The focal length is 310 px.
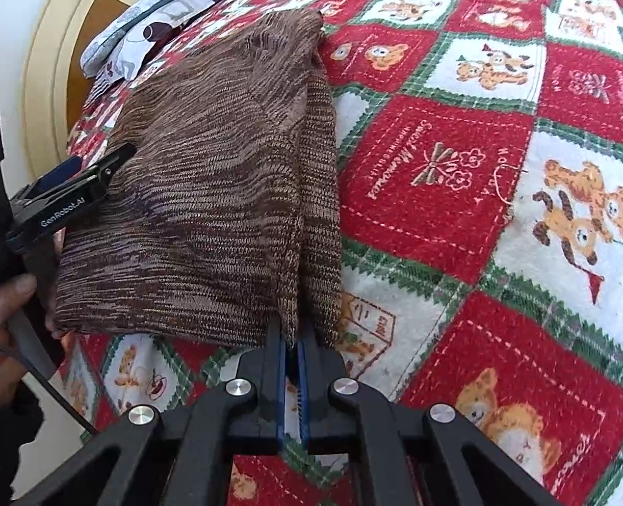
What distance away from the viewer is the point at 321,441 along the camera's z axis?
6.7 cm

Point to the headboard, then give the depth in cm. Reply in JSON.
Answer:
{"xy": [78, 25], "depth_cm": 60.9}

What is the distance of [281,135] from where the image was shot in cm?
13.1

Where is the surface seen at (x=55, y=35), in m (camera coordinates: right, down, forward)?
(-0.821, -0.712, 0.568)

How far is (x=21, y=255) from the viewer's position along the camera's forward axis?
0.467ft

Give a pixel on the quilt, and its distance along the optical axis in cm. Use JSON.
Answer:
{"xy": [461, 177], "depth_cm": 12.1}

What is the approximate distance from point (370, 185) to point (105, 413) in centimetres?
23.4

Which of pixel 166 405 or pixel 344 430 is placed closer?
pixel 344 430

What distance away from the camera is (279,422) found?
7.2 centimetres

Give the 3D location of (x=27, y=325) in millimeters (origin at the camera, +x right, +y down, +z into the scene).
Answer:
(-218, 60, 163)

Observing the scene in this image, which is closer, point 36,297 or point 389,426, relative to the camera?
point 389,426

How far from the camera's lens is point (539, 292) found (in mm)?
85

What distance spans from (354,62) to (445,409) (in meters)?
0.22

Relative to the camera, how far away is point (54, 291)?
0.18 m

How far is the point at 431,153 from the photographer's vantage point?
13.5 centimetres

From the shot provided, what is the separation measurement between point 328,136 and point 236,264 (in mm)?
74

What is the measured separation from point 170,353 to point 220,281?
0.06 m

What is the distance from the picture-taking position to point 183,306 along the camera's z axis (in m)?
0.14

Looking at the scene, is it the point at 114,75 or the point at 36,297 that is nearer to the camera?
the point at 36,297
